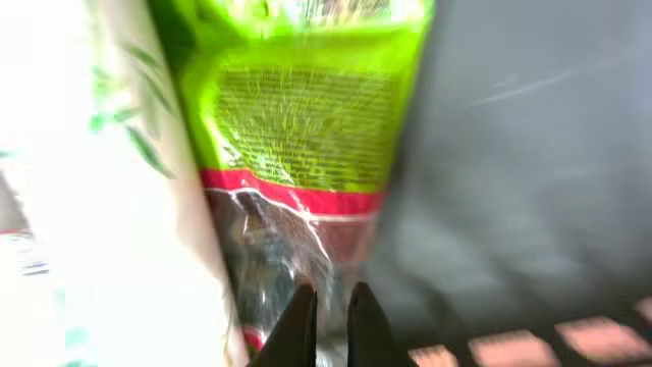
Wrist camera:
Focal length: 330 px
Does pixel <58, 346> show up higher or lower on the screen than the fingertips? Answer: lower
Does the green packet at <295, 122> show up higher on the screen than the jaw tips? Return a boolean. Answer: true
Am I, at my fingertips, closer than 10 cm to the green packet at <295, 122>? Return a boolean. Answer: true
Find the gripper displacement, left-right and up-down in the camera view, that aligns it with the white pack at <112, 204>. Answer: left 6.9 cm, up 1.9 cm
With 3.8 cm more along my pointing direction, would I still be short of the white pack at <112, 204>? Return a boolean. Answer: false
